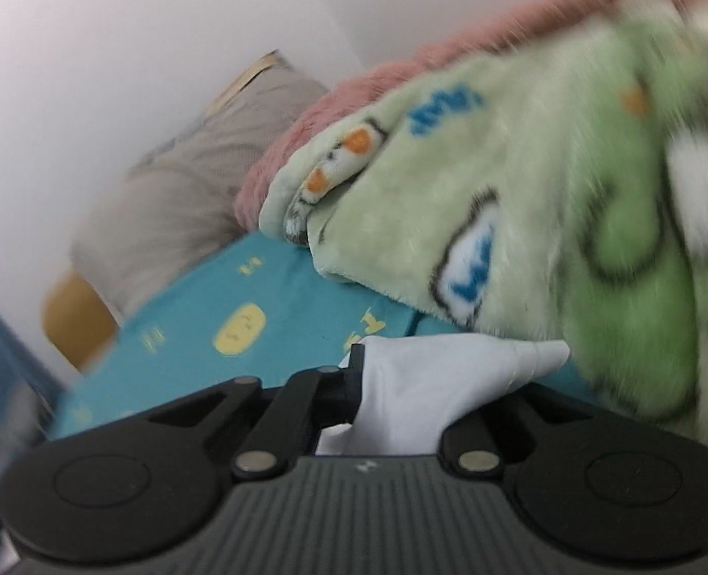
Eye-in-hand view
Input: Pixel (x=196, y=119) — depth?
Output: 76.2 cm
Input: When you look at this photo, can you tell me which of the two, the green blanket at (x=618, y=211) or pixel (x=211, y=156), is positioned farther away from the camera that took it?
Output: pixel (x=211, y=156)
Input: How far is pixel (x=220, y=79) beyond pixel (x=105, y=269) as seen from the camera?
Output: 13.9 cm
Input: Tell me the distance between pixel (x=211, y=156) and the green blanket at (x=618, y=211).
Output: 71.0 cm
